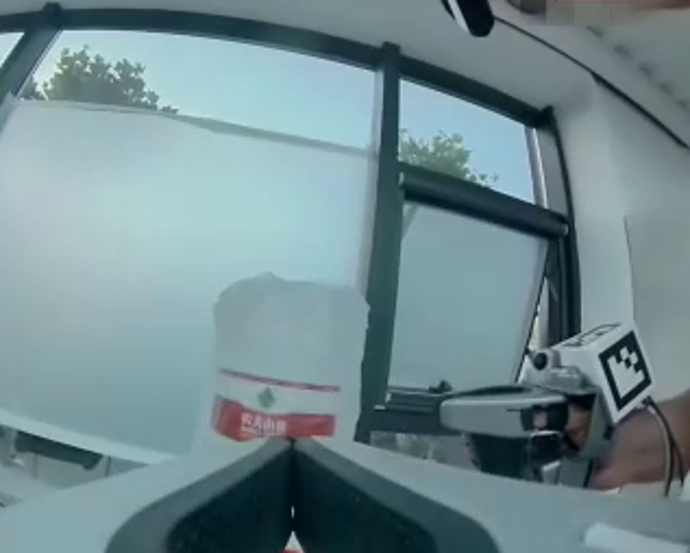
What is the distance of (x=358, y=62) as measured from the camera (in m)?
1.35

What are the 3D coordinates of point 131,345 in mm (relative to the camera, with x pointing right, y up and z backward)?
(-665, -221, -901)

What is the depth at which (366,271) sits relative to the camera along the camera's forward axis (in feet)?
3.69

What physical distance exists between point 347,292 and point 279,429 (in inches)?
9.03

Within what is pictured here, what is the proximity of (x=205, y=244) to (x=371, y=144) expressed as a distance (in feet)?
2.43

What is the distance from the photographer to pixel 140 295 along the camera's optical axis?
0.94 metres

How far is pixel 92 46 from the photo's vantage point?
1077 millimetres

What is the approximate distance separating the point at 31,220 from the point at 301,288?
113.4cm

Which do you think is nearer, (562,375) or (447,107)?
(562,375)

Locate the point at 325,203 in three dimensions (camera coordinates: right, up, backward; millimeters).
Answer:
(-66, 259, -1167)

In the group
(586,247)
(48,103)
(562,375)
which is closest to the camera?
(562,375)

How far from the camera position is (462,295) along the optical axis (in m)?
1.29

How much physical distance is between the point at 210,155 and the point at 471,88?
50.03 inches

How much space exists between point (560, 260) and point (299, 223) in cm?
113.2

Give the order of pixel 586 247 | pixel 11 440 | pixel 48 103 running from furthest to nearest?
pixel 586 247 → pixel 48 103 → pixel 11 440

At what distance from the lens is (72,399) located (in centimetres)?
81.1

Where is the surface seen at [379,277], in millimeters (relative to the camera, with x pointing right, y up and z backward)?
(115, -3, -1108)

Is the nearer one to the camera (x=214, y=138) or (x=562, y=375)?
(x=562, y=375)

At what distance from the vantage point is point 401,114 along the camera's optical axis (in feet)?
4.49

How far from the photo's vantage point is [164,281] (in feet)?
3.17

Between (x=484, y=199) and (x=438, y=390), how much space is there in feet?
2.45

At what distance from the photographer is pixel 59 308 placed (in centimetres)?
85.2
